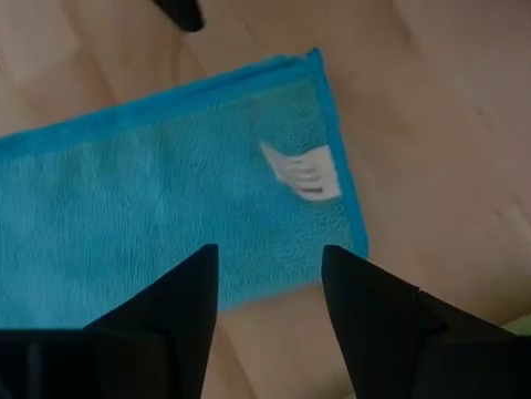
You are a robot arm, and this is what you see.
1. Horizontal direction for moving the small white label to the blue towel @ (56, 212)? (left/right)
left
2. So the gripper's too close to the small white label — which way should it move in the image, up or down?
down
